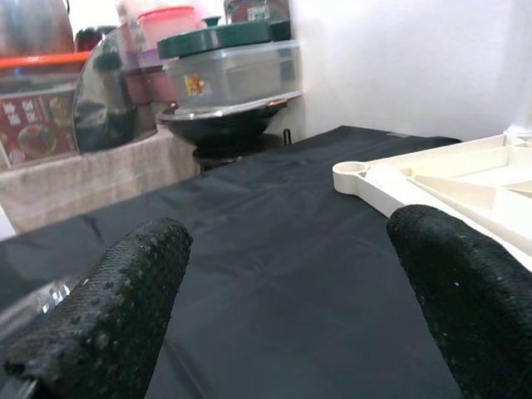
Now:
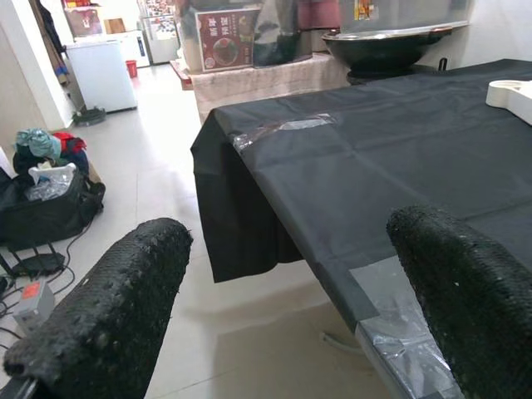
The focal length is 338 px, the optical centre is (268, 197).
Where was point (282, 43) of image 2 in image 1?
[115, 122]
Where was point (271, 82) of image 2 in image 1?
[108, 169]
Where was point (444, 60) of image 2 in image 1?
[287, 131]
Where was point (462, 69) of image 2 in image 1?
[306, 141]
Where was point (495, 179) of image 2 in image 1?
[349, 361]
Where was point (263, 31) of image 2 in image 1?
[85, 113]
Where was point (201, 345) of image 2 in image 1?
out of view
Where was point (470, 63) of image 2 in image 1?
[312, 132]
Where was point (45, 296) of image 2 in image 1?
out of view
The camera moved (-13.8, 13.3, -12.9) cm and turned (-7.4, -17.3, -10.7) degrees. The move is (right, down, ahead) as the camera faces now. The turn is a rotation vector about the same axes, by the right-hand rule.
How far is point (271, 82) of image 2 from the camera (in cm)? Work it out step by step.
In image 1: (108, 169)
Lens distortion: small
Without the rotation = (108, 169) rotated by (7.4, 17.3, 10.7) degrees = (229, 110)
Disparity in x = 229 - 271 = -42 px
Pixels from centre = 229 - 268 = -39 px
Depth = (focal length * move right - pixels from centre * move ahead) / disparity = (338 * (-13.8) - (-39) * (-12.9)) / (-42) = (-4664.4 - 503.1) / (-42) = -5167.5 / (-42) = 123.0 cm
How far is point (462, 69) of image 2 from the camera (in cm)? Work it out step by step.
In image 1: (306, 141)
Lens distortion: small
Without the rotation = (306, 141) rotated by (7.4, 17.3, 10.7) degrees = (435, 107)
Disparity in y = 107 - 69 = 38 px
Pixels from centre = 107 - 197 = -90 px
Depth = (focal length * move down - pixels from centre * move ahead) / disparity = (338 * 13.3 - (-90) * (-12.9)) / 38 = (4495.4 - 1161) / 38 = 3334.4 / 38 = 87.7 cm
